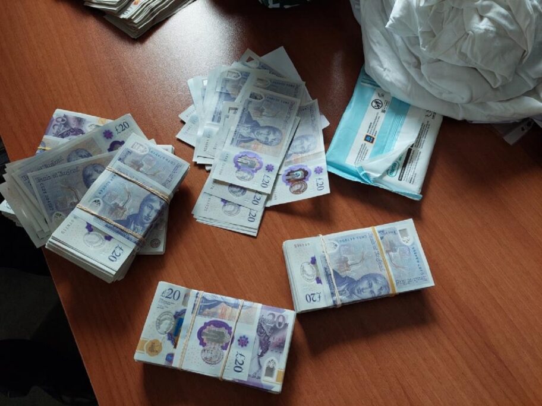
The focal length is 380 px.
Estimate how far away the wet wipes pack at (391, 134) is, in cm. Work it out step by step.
Endpoints: (369, 76), (330, 172)
True size ~ 12.9 cm
Apparent size = sqrt((369 - 330)**2 + (172 - 76)**2) = 104 px
Distance from the camera = focal length * true size / apparent size = 380 * 12.9 / 104 = 47.1 cm
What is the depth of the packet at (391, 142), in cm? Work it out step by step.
Endpoints: (369, 76), (329, 172)
True size ~ 12.9 cm
Apparent size = sqrt((369 - 329)**2 + (172 - 76)**2) = 104 px
Distance from the camera = focal length * true size / apparent size = 380 * 12.9 / 104 = 47.1 cm
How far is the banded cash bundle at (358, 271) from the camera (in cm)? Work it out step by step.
Endpoints: (288, 277), (424, 253)
True size ~ 14.7 cm
Apparent size = sqrt((424 - 288)**2 + (277 - 253)**2) = 138 px
Distance from the camera = focal length * true size / apparent size = 380 * 14.7 / 138 = 40.5 cm
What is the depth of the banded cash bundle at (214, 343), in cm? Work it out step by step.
Endpoints: (145, 319), (288, 352)
True size ~ 14.5 cm
Apparent size = sqrt((288 - 145)**2 + (352 - 319)**2) = 147 px
Distance from the camera = focal length * true size / apparent size = 380 * 14.5 / 147 = 37.5 cm
